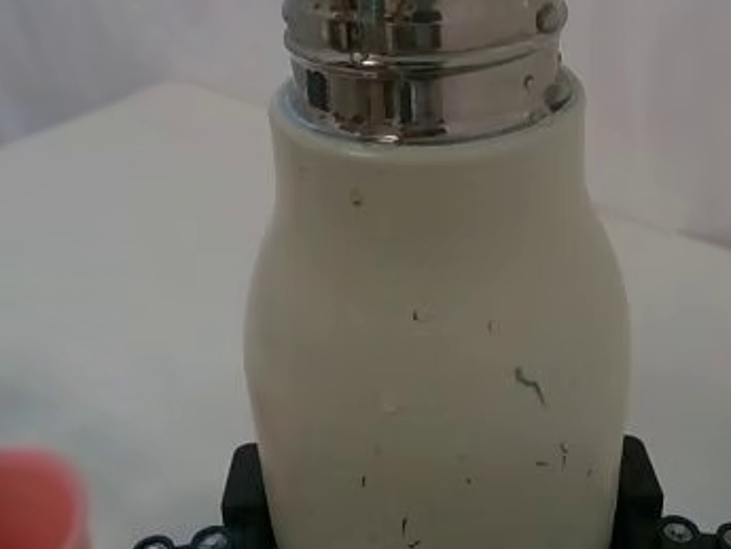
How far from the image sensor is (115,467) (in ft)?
1.261

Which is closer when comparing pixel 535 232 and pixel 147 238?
pixel 535 232

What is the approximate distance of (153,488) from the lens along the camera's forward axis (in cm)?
37.1

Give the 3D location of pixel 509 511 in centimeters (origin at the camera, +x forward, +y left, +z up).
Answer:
(13.2, -2.3, -3.7)

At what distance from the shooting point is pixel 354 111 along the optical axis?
0.361 feet

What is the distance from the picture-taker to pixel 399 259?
115 mm

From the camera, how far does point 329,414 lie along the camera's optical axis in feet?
0.425

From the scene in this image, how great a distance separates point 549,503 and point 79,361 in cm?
36.4

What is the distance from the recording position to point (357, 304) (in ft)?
0.394

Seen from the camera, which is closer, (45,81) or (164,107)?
(164,107)

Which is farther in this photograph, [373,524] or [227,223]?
[227,223]

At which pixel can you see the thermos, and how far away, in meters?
(435, 374), 0.121 meters

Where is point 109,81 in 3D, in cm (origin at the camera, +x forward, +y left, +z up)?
(83.3, 25.6, 19.3)

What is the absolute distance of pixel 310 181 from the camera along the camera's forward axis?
0.117m

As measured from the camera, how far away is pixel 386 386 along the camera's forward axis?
123mm

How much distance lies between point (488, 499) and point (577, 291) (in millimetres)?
35

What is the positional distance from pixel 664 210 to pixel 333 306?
41.5 cm

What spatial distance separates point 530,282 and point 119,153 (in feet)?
1.978
